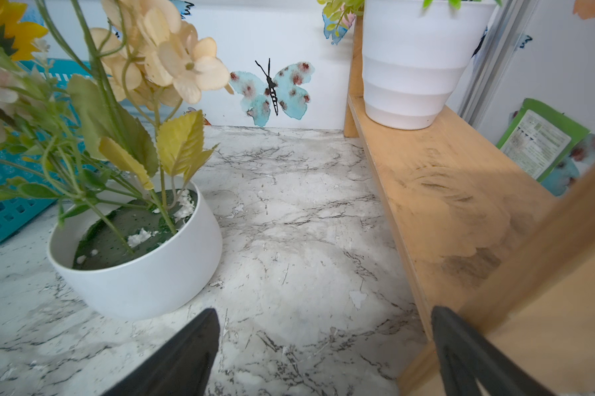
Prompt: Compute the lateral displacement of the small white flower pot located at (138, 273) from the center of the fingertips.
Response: 0.119 m left

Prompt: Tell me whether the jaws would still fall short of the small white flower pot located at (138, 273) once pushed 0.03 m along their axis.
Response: yes

